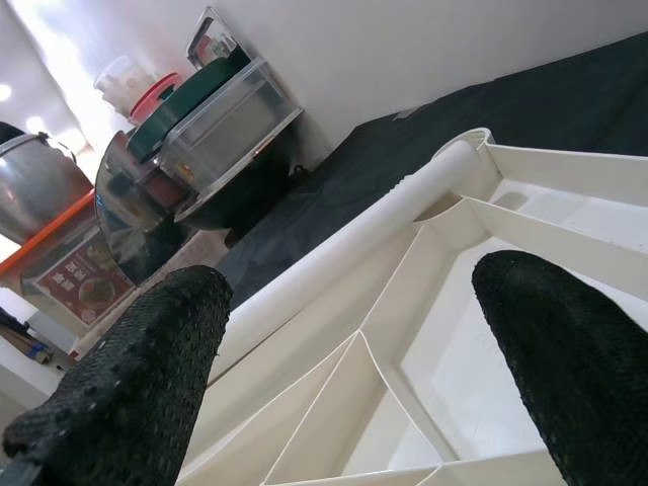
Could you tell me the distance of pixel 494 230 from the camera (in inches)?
10.92

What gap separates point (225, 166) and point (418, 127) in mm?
471

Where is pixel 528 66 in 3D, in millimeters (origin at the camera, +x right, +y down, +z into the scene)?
(243, -215, 491)

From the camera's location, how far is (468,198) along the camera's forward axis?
0.28 meters

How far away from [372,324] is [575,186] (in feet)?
0.51

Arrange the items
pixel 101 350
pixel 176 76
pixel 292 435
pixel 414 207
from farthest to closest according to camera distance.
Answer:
pixel 176 76 → pixel 414 207 → pixel 292 435 → pixel 101 350

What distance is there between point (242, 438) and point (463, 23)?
52.5cm

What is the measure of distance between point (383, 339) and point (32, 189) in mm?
1158

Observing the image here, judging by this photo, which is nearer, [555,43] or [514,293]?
[514,293]

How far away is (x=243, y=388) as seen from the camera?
12.77 inches

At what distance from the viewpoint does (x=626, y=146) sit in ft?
0.90

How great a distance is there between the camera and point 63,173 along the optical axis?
1111mm

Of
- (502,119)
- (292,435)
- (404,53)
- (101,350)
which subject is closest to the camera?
(101,350)

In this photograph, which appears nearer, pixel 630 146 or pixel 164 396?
pixel 164 396

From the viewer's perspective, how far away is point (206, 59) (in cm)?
99.8

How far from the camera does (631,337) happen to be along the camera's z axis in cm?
6.1

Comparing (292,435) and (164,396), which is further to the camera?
(292,435)

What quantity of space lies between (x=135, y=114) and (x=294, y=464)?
125.4cm

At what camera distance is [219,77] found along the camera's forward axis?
862 millimetres

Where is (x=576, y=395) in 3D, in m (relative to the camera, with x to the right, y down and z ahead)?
(0.041, 0.025, 0.067)

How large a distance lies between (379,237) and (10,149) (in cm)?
117.6

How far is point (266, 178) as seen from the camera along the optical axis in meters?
0.93

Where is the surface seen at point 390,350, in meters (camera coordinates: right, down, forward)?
(0.039, 0.067, 0.254)
